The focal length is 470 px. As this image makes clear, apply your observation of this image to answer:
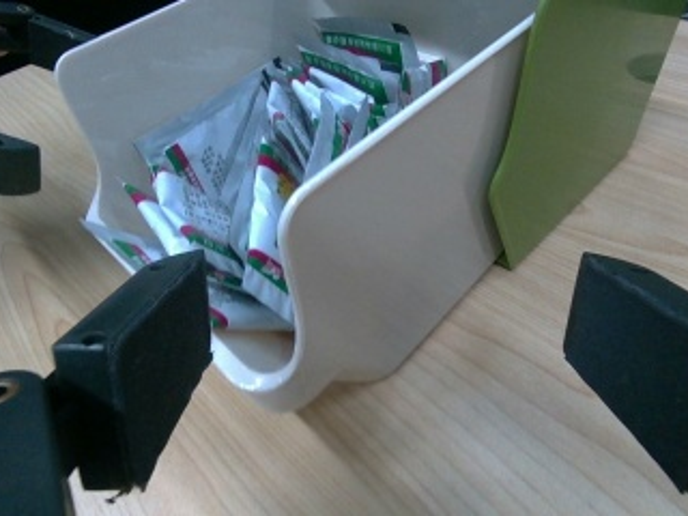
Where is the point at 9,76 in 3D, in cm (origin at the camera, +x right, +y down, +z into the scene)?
(-33.8, -18.4, 46.7)

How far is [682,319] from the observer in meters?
0.070

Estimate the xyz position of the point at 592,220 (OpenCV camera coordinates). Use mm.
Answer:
(125, -19, 235)

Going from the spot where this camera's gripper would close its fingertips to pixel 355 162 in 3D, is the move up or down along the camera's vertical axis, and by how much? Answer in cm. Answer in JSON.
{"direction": "up", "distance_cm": 2.8}

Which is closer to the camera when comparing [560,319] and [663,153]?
[560,319]

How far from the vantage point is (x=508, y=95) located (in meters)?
0.143

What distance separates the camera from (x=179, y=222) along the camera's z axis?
0.550ft

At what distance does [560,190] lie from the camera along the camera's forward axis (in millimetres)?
210

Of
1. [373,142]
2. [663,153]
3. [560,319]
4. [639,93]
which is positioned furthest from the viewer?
[663,153]

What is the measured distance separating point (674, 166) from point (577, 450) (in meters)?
0.180

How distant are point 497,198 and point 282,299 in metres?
0.083

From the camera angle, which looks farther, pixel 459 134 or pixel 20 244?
pixel 20 244

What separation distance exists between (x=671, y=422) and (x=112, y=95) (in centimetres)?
20.3

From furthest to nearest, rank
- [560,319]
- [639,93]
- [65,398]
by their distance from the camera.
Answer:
[639,93]
[560,319]
[65,398]

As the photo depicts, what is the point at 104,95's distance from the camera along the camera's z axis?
7.20 inches

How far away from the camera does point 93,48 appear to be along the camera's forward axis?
174mm

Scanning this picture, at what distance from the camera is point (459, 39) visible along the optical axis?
0.625 ft

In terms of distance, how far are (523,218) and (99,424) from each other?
174mm

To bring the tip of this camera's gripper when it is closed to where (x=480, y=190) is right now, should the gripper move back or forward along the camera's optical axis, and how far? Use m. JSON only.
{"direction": "forward", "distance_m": 0.053}

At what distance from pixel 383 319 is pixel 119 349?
10.5 cm

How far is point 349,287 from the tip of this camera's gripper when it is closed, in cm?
1.8

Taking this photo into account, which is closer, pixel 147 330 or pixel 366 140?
pixel 147 330

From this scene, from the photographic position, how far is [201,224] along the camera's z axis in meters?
0.168

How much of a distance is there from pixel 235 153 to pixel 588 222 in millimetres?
174

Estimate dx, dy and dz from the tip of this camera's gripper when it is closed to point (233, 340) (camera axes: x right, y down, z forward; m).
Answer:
(-0.043, 0.019, 0.033)

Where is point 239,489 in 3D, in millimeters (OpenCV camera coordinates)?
(-38, 83, 167)

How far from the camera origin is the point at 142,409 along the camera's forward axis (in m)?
0.069
